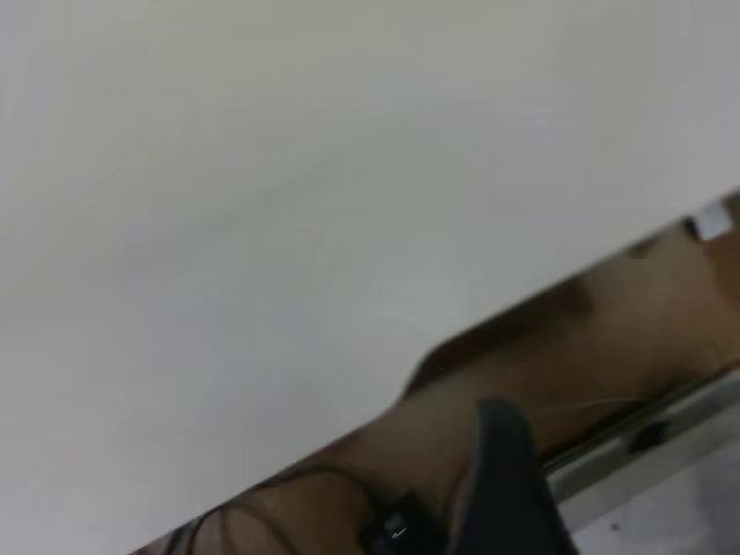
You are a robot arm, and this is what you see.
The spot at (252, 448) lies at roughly 0.482 metres from the camera.
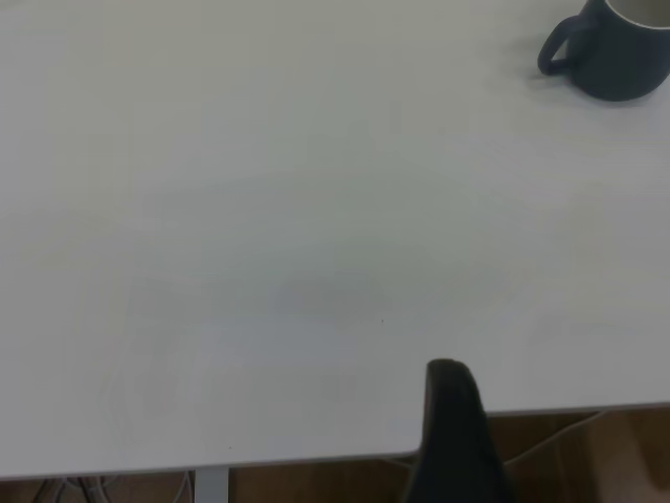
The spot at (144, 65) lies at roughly 0.596 metres from the camera.
